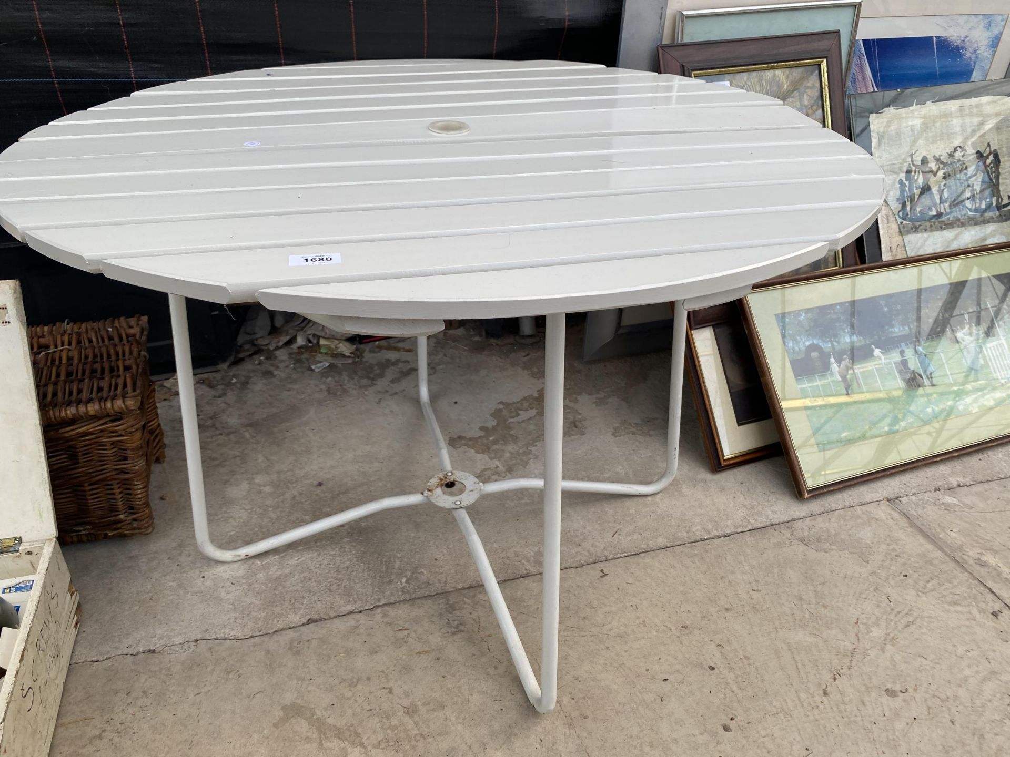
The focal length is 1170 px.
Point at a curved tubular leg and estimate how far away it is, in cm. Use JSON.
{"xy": [549, 540], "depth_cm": 164.8}
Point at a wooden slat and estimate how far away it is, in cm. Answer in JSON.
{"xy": [443, 219], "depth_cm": 146.1}
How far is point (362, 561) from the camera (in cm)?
202.7
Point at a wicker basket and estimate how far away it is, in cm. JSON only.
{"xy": [98, 425], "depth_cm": 193.3}
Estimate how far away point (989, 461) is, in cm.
231.0
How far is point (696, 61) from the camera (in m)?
2.349
